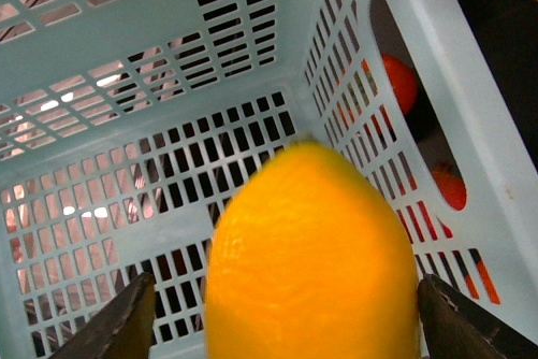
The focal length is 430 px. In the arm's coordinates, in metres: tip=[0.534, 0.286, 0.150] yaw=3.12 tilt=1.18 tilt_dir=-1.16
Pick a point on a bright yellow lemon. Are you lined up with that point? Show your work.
Bright yellow lemon: pixel (311, 297)
Going straight down, the gripper lands at: (280, 290)
Offset right in the picture ≈ 0.011 m
Offset up in the picture ≈ -0.004 m
Picture right, in the arm's axes = (cos(yaw), sin(yaw)) = (cos(3.12), sin(3.12)) = (-1.000, 0.022)
Picture up, in the arm's axes = (-sin(yaw), cos(yaw)) = (-0.022, -1.000)
Move = offset right × picture right + offset up × picture up = 0.011 × (-1.000, 0.022) + (-0.004) × (-0.022, -1.000) = (-0.011, 0.004) m
Target = tip + move = (0.534, 0.286) + (-0.011, 0.004) = (0.523, 0.290) m
Length of the move = √((-0.011)² + 0.004²) = 0.012 m
Lined up (within 0.02 m)? 0.012 < 0.02, so yes
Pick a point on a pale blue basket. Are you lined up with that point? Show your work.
Pale blue basket: pixel (64, 92)
Going straight down, the gripper lands at: (280, 290)
Offset right in the picture ≈ -0.206 m
Offset up in the picture ≈ 0.181 m
Picture right, in the arm's axes = (cos(yaw), sin(yaw)) = (cos(3.12), sin(3.12)) = (-1.000, 0.022)
Picture up, in the arm's axes = (-sin(yaw), cos(yaw)) = (-0.022, -1.000)
Move = offset right × picture right + offset up × picture up = -0.206 × (-1.000, 0.022) + 0.181 × (-0.022, -1.000) = (0.202, -0.186) m
Target = tip + move = (0.534, 0.286) + (0.202, -0.186) = (0.736, 0.100) m
Length of the move = √(0.202² + (-0.186)²) = 0.275 m
Lined up (within 0.02 m)? 0.275 ≥ 0.02, so no
